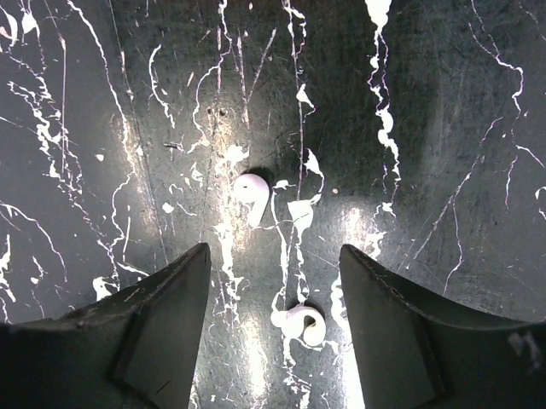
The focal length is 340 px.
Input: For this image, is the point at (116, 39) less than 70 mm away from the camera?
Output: No
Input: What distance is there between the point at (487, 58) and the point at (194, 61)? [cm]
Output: 13.3 cm
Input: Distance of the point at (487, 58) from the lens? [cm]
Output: 14.1 cm
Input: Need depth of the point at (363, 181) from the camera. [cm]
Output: 17.2 cm
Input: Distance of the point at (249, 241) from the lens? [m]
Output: 0.199 m
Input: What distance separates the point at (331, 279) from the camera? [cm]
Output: 19.9 cm
